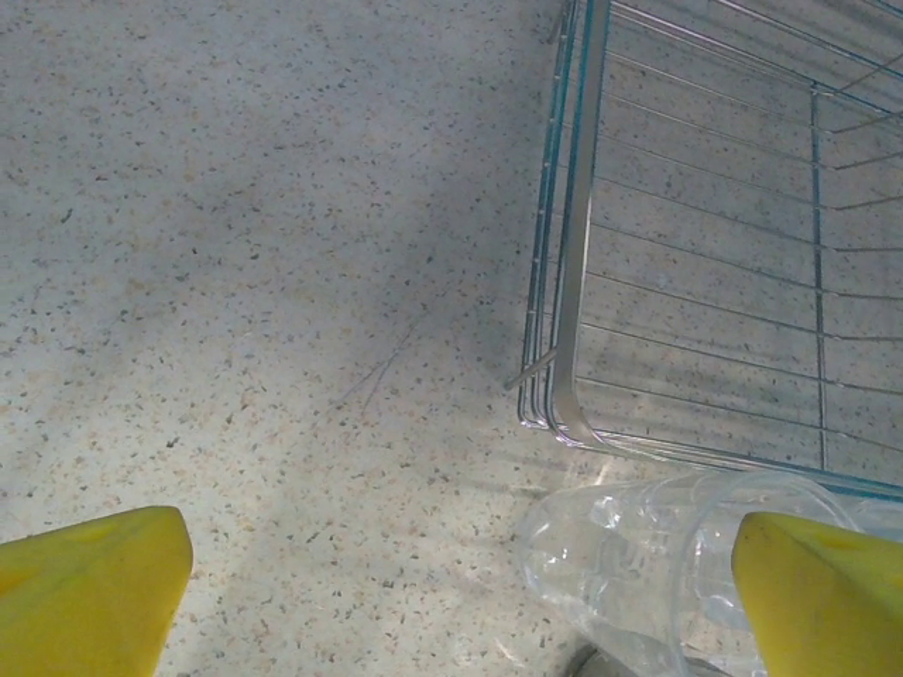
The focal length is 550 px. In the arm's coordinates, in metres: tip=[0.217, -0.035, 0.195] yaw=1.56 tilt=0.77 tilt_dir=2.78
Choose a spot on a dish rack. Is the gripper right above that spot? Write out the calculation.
Dish rack: at (716, 303)
Where the gripper would land: (340, 496)
Error right in the image ≈ 0.234 m
Error up in the image ≈ 0.119 m
Image right, in the arm's axes = (cos(yaw), sin(yaw)) = (cos(1.56), sin(1.56)) = (0.011, 1.000)
Image up, in the arm's axes = (-sin(yaw), cos(yaw)) = (-1.000, 0.011)
Move = error right × image right + error up × image up = 0.234 × (0.011, 1.000) + 0.119 × (-1.000, 0.011) = (-0.116, 0.235) m
Target = tip + move = (0.217, -0.035) + (-0.116, 0.235) = (0.101, 0.200) m
Length of the move = √((-0.116)² + 0.235²) = 0.262 m
Lined up (within 0.02 m)? 0.262 ≥ 0.02, so no
